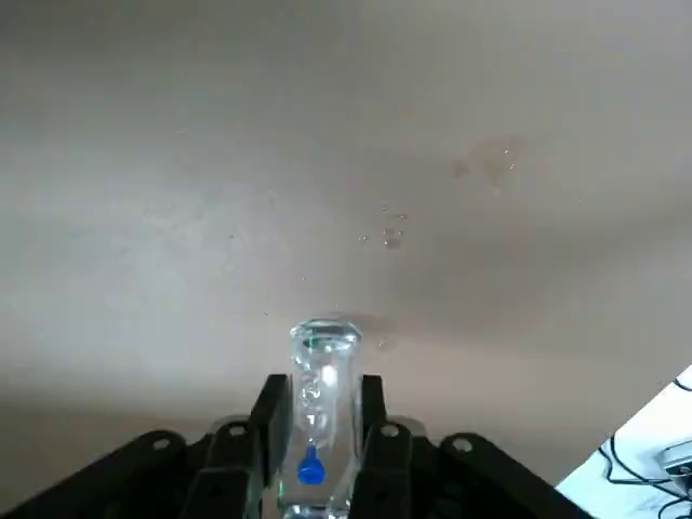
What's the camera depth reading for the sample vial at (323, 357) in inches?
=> Roughly 5.4 inches.
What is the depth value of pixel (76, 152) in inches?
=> About 10.9 inches from the camera.
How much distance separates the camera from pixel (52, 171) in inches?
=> I'd say 11.2 inches.
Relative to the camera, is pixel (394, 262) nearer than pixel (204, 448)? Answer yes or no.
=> no
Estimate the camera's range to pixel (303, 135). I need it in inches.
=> It's about 10.7 inches away.
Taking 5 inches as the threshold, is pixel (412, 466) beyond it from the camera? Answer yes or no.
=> no
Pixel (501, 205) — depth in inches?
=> The depth is 12.0 inches.
